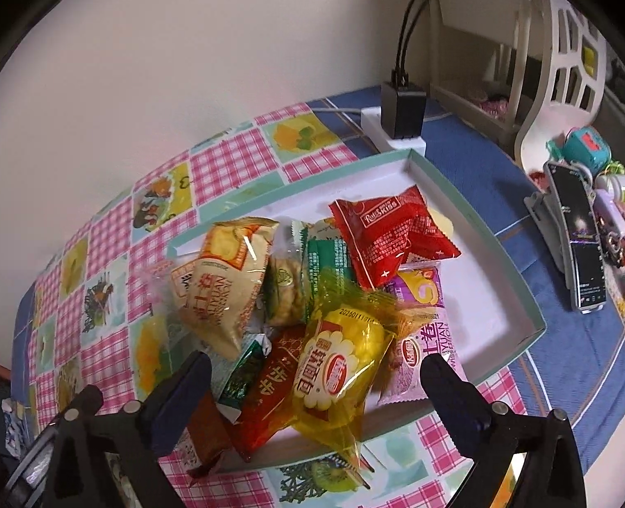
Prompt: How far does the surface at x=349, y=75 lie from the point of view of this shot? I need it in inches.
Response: The camera is 15.8 inches from the surface at x=349, y=75.

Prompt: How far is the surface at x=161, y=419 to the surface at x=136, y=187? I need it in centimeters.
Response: Approximately 44.5 centimeters.

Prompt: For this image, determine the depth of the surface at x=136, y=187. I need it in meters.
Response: I'd say 0.364 meters.

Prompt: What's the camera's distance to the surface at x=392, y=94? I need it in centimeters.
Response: I'd estimate 22.3 centimeters.

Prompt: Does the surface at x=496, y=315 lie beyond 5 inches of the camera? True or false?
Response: True

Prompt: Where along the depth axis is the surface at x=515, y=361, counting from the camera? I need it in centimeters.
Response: Approximately 14.5 centimeters.

